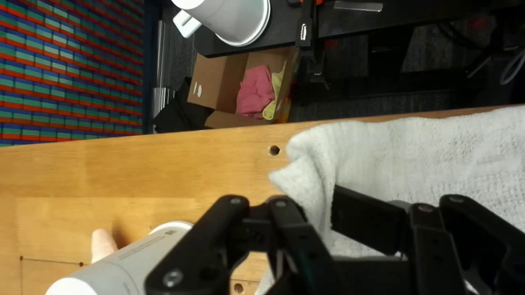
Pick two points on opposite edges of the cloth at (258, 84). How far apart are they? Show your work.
True size ≈ 20.9 cm
Edge pixels: (250, 117), (264, 65)
Size in the image = √((264 − 250)² + (117 − 65)²) = 54 px
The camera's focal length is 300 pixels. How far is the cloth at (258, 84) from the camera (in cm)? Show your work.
Distance = focal length × true size / size in the image = 300 × 20.9 / 54 = 116.1 cm
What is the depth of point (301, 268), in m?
0.08
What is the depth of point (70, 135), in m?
1.00
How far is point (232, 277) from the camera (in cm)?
10.0
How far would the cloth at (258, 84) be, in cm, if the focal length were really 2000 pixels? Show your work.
Distance = focal length × true size / size in the image = 2000 × 20.9 / 54 = 774.1 cm
